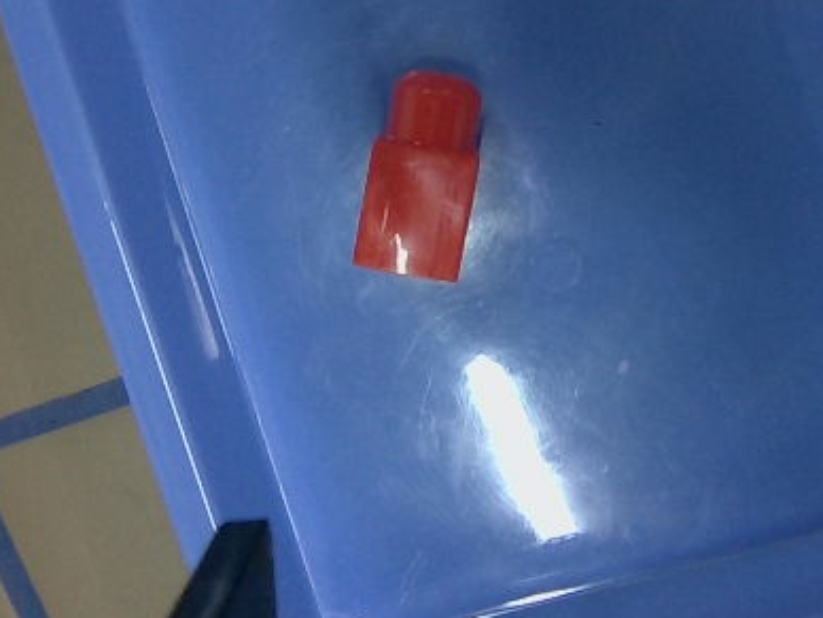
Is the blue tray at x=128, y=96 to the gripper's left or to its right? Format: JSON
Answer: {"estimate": "left"}
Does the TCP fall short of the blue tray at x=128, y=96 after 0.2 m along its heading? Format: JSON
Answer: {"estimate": false}
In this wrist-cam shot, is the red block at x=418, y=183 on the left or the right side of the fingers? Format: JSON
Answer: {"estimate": "left"}
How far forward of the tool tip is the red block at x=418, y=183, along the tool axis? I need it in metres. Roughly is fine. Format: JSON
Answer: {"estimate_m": 0.12}
